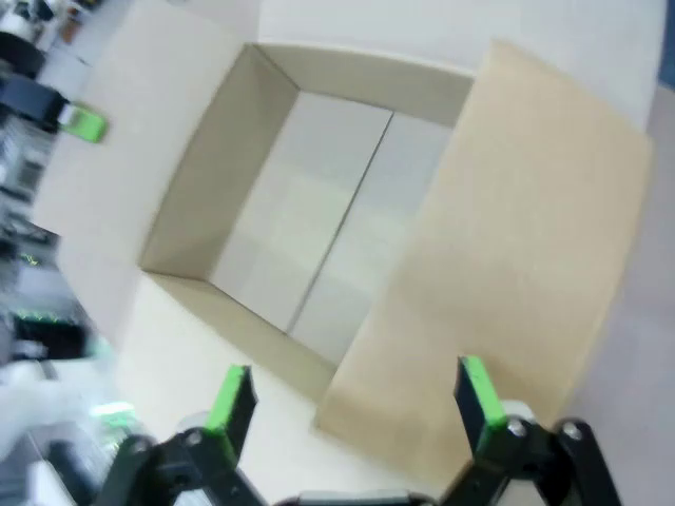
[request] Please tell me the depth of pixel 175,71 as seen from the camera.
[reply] 11.5 in from the camera.
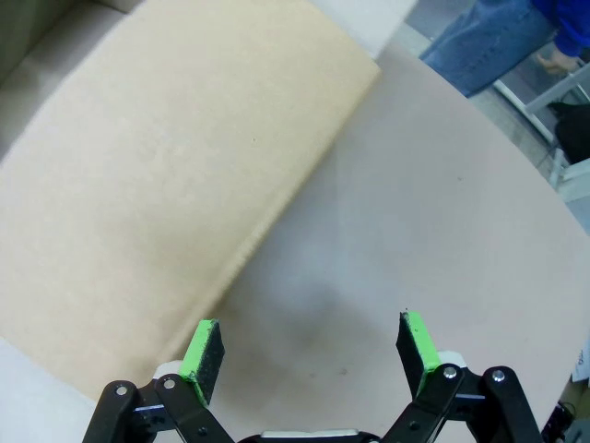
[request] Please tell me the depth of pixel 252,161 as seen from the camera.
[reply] 6.1 in from the camera.
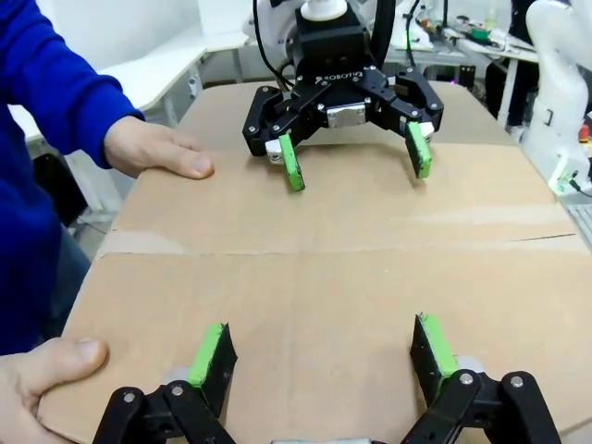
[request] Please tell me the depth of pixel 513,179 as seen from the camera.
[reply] 8.6 in from the camera.
